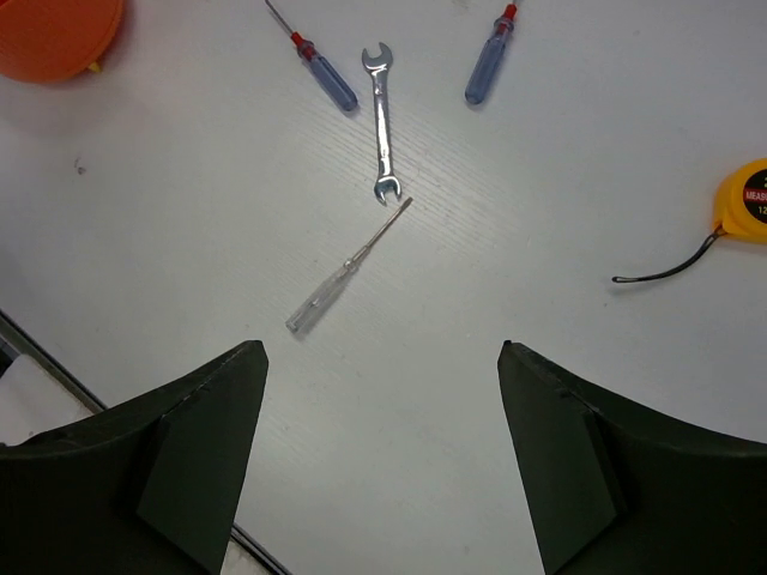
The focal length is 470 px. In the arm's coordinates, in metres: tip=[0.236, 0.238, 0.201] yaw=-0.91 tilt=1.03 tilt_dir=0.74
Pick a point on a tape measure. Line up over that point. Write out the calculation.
Tape measure: at (749, 204)
Where the gripper would land: (421, 360)
Gap right in the image ≈ 0.219 m
Gap up in the image ≈ 0.099 m
Image right, in the arm's axes = (cos(yaw), sin(yaw)) = (cos(-0.91), sin(-0.91)) = (0.614, -0.790)
Image up, in the arm's axes = (-sin(yaw), cos(yaw)) = (0.790, 0.614)
Move = gap right × image right + gap up × image up = 0.219 × (0.614, -0.790) + 0.099 × (0.790, 0.614) = (0.213, -0.112) m
Target = tip + move = (0.236, 0.238) + (0.213, -0.112) = (0.449, 0.126) m
Distance to move = √(0.213² + (-0.112)²) = 0.241 m
Lined up before moving (within 0.02 m)? 0.241 ≥ 0.02, so no
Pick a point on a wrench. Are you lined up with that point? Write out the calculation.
Wrench: at (381, 126)
Where the gripper would land: (421, 360)
Gap right in the image ≈ -0.028 m
Gap up in the image ≈ 0.183 m
Image right, in the arm's axes = (cos(yaw), sin(yaw)) = (cos(-0.91), sin(-0.91)) = (0.614, -0.790)
Image up, in the arm's axes = (-sin(yaw), cos(yaw)) = (0.790, 0.614)
Move = gap right × image right + gap up × image up = -0.028 × (0.614, -0.790) + 0.183 × (0.790, 0.614) = (0.127, 0.134) m
Target = tip + move = (0.236, 0.238) + (0.127, 0.134) = (0.363, 0.372) m
Distance to move = √(0.127² + 0.134²) = 0.185 m
Lined up (within 0.02 m)? 0.185 ≥ 0.02, so no
